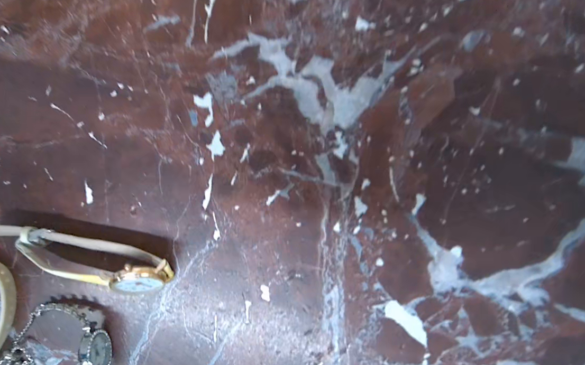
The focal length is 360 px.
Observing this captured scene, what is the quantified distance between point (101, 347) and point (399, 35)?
9.06 inches

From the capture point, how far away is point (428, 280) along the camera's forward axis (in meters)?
0.21

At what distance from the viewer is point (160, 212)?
0.652 ft

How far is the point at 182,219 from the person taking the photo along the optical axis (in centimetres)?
19.9

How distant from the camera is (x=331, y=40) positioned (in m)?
0.20

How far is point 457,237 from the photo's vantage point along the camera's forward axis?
206 millimetres

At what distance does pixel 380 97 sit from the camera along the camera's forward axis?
19.9 cm

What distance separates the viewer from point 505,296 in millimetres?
209

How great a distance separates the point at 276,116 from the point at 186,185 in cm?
6.2

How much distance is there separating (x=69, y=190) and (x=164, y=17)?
0.11 metres

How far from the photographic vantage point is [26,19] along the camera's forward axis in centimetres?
18.7

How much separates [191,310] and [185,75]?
128 mm

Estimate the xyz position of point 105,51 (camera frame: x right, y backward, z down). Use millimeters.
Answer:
(-109, -191, -72)

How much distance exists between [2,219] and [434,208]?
254 mm

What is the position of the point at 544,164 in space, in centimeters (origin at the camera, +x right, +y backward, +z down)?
(11.7, -20.5, -0.8)

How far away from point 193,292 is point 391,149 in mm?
131

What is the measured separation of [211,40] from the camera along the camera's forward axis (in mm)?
193

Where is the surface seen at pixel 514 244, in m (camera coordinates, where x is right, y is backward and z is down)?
(0.106, -0.207, 0.029)
